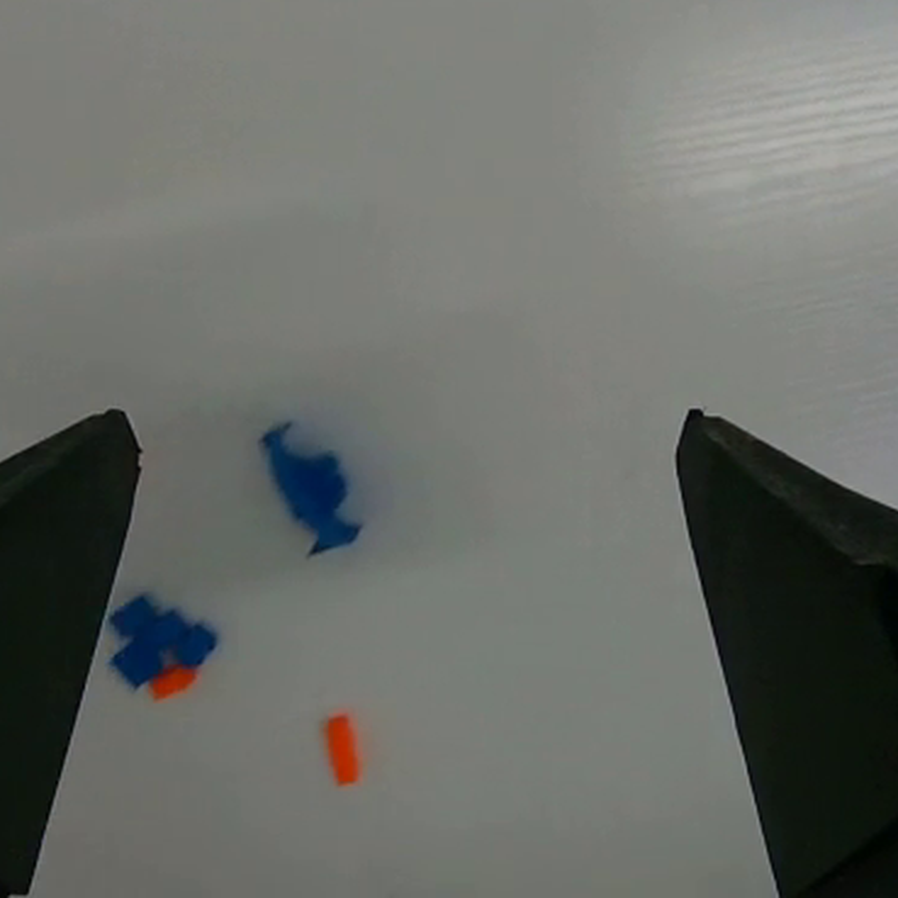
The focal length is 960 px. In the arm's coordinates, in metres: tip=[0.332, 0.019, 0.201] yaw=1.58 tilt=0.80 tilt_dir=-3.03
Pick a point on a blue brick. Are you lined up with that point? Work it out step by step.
Blue brick: at (310, 480)
Where the gripper would land if it went straight down: (485, 326)
Gap right in the picture ≈ -0.064 m
Gap up in the picture ≈ -0.055 m
Picture right, in the arm's axes = (cos(yaw), sin(yaw)) = (cos(1.58), sin(1.58)) = (-0.009, 1.000)
Picture up, in the arm's axes = (-sin(yaw), cos(yaw)) = (-1.000, -0.009)
Move = gap right × picture right + gap up × picture up = -0.064 × (-0.009, 1.000) + (-0.055) × (-1.000, -0.009) = (0.056, -0.064) m
Goal = tip + move = (0.332, 0.019) + (0.056, -0.064) = (0.388, -0.045) m
Distance to move = √(0.056² + (-0.064)²) = 0.085 m
Lined up (within 0.02 m)? 0.085 ≥ 0.02, so no
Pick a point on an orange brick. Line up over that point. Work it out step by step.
Orange brick: at (341, 745)
Where the gripper would land if it went straight down: (485, 326)
Gap right in the picture ≈ -0.058 m
Gap up in the picture ≈ -0.164 m
Picture right, in the arm's axes = (cos(yaw), sin(yaw)) = (cos(1.58), sin(1.58)) = (-0.009, 1.000)
Picture up, in the arm's axes = (-sin(yaw), cos(yaw)) = (-1.000, -0.009)
Move = gap right × picture right + gap up × picture up = -0.058 × (-0.009, 1.000) + (-0.164) × (-1.000, -0.009) = (0.165, -0.057) m
Goal = tip + move = (0.332, 0.019) + (0.165, -0.057) = (0.497, -0.038) m
Distance to move = √(0.165² + (-0.057)²) = 0.175 m
Lined up to begin with (within 0.02 m)? 0.175 ≥ 0.02, so no
